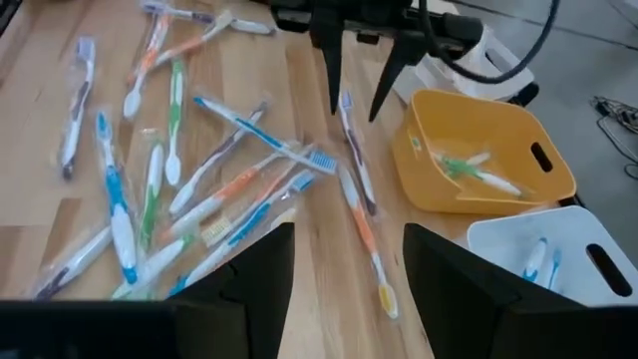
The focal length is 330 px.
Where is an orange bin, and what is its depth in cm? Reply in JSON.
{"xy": [457, 126], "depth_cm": 45.3}
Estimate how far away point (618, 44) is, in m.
3.670
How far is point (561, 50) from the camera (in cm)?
324.4
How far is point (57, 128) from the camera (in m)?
0.309
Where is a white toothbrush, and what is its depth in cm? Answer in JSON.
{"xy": [121, 219], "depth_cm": 26.3}
